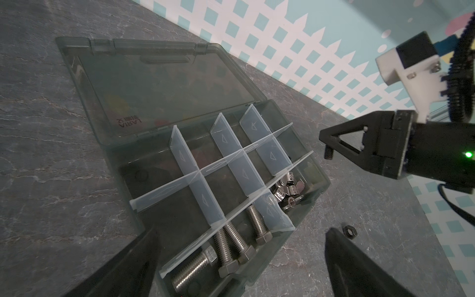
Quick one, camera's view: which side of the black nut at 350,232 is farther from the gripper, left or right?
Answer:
Right
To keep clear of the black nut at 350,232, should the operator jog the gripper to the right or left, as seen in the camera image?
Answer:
Left
